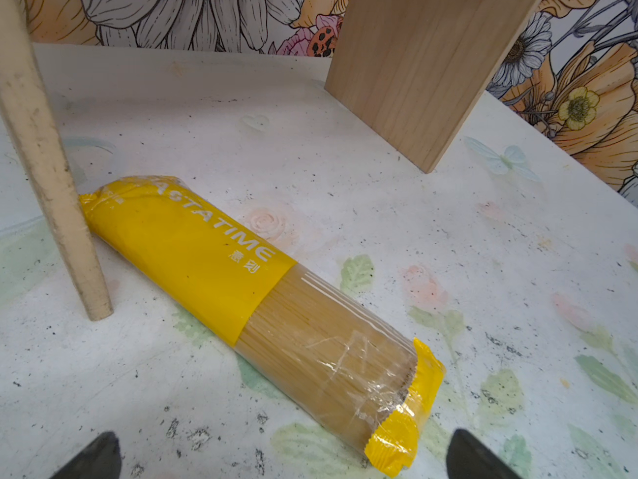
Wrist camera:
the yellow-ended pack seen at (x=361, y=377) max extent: 256 mm
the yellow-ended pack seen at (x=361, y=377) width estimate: 71 mm
